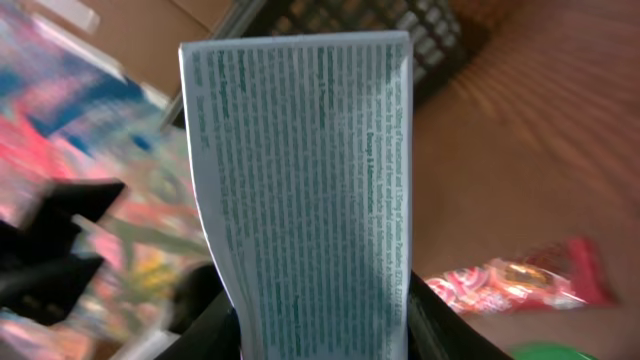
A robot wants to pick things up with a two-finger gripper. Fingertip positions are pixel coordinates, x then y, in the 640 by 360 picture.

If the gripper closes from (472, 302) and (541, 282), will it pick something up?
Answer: No

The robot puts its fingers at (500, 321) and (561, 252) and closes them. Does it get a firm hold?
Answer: No

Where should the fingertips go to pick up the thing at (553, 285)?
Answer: [[496, 260], [515, 329]]

